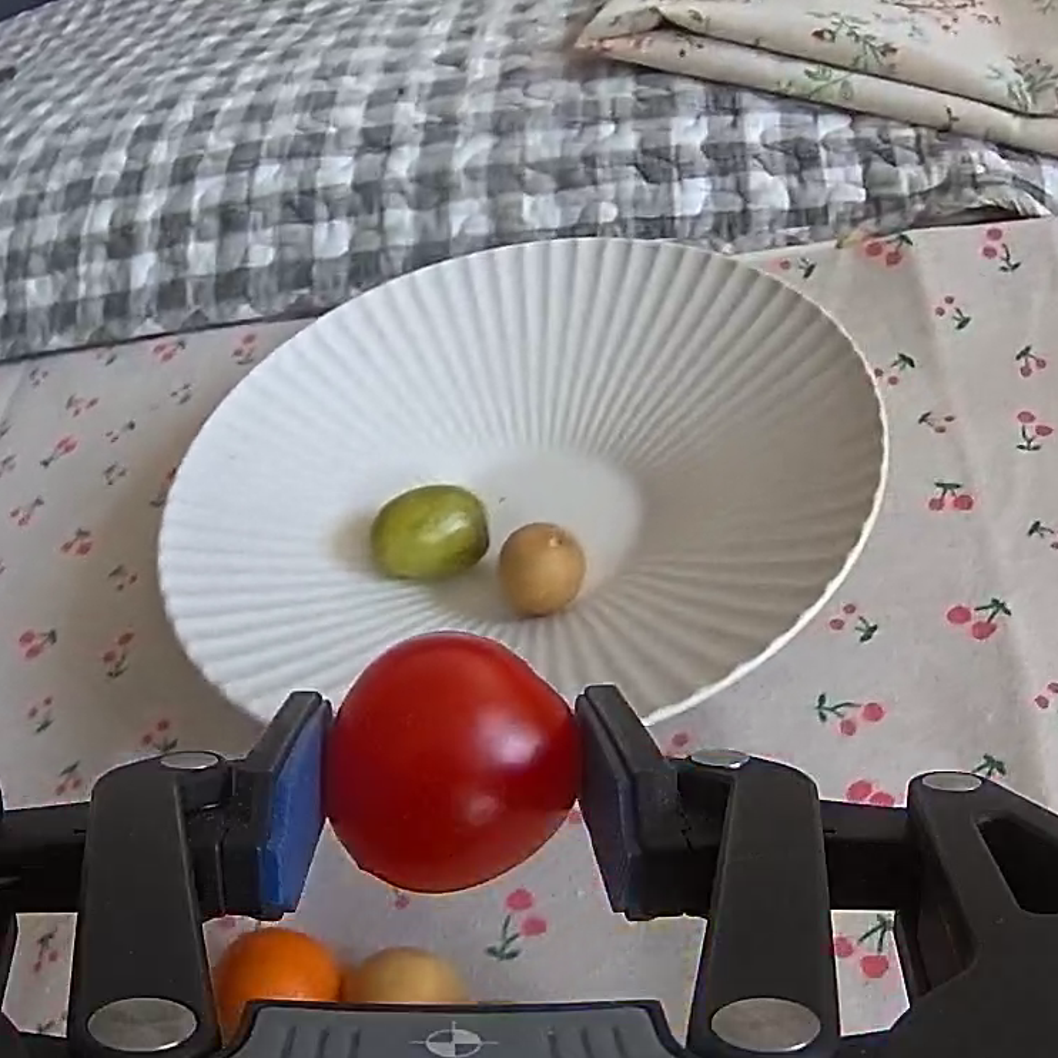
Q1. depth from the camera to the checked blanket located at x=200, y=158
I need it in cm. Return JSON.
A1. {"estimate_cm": 48.1}

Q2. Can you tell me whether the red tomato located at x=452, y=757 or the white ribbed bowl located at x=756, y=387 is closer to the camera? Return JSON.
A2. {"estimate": "red tomato"}

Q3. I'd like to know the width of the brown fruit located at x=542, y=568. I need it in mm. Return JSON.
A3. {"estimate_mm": 24}

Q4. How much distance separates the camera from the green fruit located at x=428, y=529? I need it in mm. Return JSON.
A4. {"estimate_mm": 307}

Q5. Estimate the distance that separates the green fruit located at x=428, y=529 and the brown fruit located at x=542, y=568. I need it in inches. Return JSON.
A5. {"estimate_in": 1.5}

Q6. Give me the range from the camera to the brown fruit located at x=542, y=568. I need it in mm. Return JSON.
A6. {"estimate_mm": 288}

